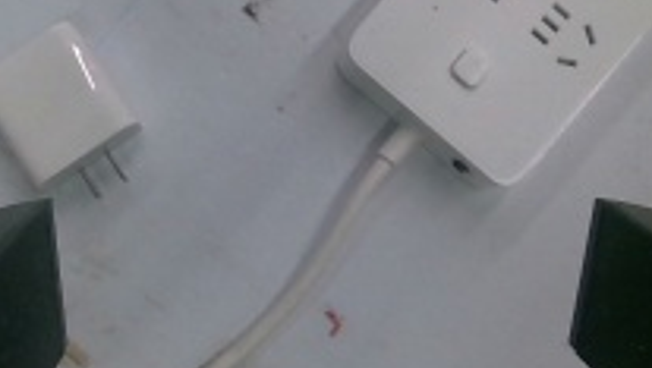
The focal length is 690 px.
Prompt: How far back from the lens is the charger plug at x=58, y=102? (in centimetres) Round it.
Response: 27 centimetres

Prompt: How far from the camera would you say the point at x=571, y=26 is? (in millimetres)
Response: 274 millimetres

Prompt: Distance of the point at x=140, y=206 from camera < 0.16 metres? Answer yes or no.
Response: no

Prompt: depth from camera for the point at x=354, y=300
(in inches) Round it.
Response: 11 inches

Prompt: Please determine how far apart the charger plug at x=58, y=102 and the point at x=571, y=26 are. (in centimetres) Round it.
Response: 20 centimetres

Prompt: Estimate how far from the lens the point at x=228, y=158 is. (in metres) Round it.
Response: 0.29 metres

